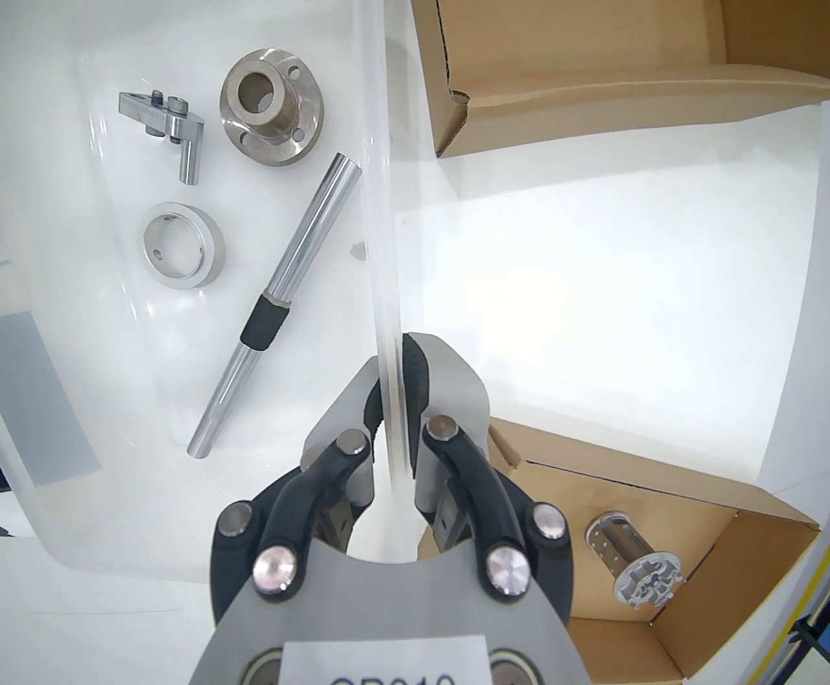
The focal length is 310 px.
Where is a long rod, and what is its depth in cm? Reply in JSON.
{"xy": [286, 285], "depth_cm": 19.4}
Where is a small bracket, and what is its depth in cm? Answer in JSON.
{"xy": [169, 121], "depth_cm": 16.4}
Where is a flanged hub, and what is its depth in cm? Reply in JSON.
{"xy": [272, 108], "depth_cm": 15.9}
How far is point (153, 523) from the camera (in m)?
0.247
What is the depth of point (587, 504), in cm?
26.8
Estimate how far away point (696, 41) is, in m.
0.174
